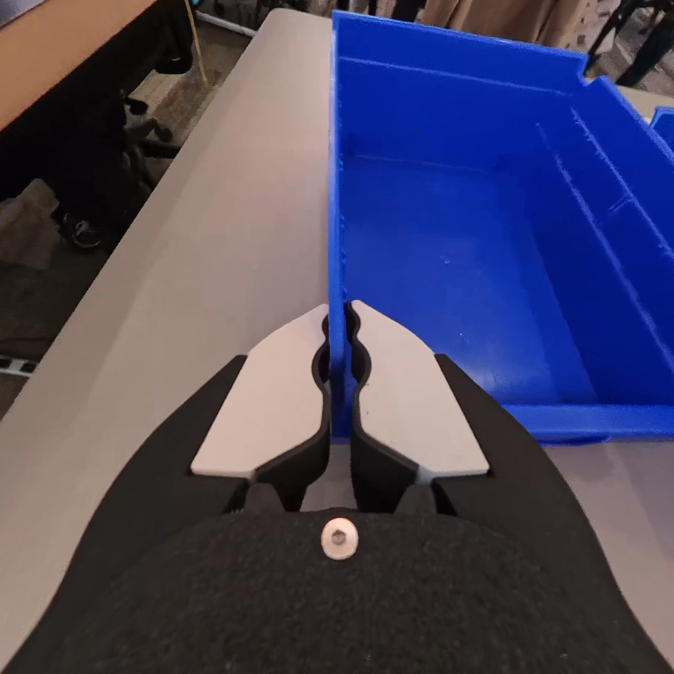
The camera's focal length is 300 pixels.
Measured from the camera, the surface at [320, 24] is 44.1 cm away.
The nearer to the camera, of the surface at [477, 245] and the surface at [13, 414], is the surface at [13, 414].
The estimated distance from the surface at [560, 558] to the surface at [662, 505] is 22.3 cm.
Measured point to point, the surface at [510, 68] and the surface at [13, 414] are 42.1 cm apart.
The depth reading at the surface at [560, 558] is 5.0 cm.
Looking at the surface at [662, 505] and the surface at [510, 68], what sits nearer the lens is the surface at [662, 505].
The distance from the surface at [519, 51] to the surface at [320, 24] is 36.3 cm.
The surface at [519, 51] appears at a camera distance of 23.0 cm.
